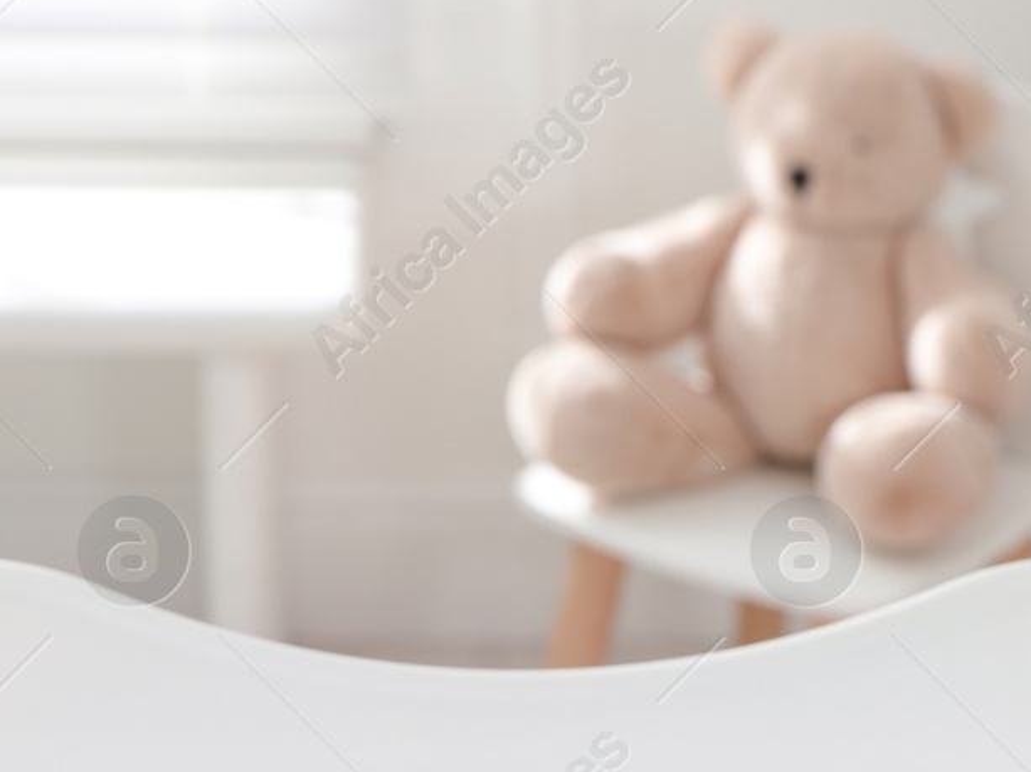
**Question:** Find the depth of the teddy bear at 794,305.
**Answer:** About 181 cm from the camera.

**Question:** Estimate how far from the lens the surface at 27,64 is.
**Answer:** Around 209 cm.

**Question:** I'm wondering how far the teddy bear at 794,305 is from the surface at 105,690.
**Answer:** Approximately 80 cm.

**Question:** Camera-to-surface at 957,318 range?
**Answer:** Approximately 174 cm.

**Question:** Estimate the camera's range to the surface at 305,433.
**Answer:** About 218 cm.

**Question:** Would you say the surface at 105,690 sits under 80 cm away from the camera?
**Answer:** no

**Question:** Any idea how far the surface at 27,64 is from the surface at 305,433?
**Answer:** About 27 cm apart.

